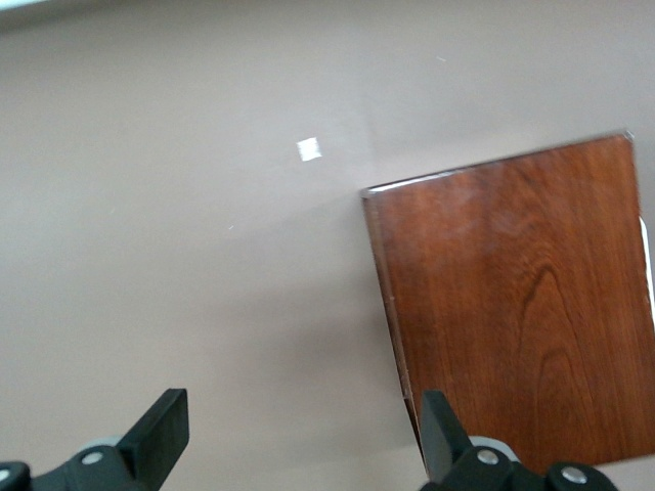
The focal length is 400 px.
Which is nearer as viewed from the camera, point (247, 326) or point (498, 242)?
point (498, 242)

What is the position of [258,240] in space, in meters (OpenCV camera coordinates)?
(-0.109, -0.014, 0.601)

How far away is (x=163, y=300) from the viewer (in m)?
0.62

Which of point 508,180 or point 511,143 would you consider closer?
point 508,180

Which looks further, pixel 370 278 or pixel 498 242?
pixel 370 278

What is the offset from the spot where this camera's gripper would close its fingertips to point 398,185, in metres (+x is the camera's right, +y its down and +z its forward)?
(0.076, -0.124, 0.220)

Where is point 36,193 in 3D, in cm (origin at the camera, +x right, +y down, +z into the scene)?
(-44.8, -8.5, 59.8)

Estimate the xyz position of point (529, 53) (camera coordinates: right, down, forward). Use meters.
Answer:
(0.284, -0.280, 0.561)

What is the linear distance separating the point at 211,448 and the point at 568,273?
585mm

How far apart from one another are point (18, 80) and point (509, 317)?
2.404 feet

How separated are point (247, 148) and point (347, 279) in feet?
0.81

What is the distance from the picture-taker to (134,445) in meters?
0.11

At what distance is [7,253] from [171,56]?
1.298 ft

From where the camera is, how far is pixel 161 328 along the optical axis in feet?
2.04

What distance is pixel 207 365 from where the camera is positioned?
628mm

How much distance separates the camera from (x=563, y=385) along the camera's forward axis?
1.339 ft

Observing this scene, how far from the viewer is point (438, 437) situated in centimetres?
12.2

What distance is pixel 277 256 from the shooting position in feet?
1.98

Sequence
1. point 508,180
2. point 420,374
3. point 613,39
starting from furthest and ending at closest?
point 613,39 → point 420,374 → point 508,180

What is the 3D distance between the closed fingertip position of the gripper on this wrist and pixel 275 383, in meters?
0.49

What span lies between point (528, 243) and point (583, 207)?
0.06 m

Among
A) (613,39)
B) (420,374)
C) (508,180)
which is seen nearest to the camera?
(508,180)

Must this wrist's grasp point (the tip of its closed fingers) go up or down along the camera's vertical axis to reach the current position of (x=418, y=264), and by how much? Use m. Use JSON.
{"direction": "up", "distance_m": 0.048}

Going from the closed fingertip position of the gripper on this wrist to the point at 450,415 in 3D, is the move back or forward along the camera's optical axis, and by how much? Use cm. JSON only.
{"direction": "back", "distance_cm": 3.7}

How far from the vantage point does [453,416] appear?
12.7 centimetres

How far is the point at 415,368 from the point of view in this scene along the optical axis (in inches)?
16.05

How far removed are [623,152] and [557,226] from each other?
3.62 inches
